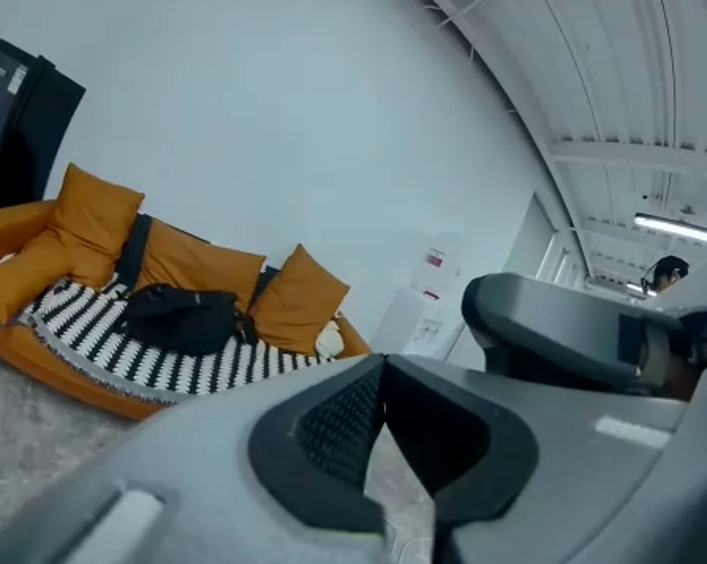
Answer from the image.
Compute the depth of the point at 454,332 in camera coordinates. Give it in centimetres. 233.1 cm
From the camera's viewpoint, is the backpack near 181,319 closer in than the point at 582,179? Yep
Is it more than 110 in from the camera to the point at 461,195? Nope
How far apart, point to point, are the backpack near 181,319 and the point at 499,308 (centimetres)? 101.1 cm
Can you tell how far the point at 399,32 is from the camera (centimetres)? 102.9 cm
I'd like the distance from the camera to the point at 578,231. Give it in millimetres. 3027 mm
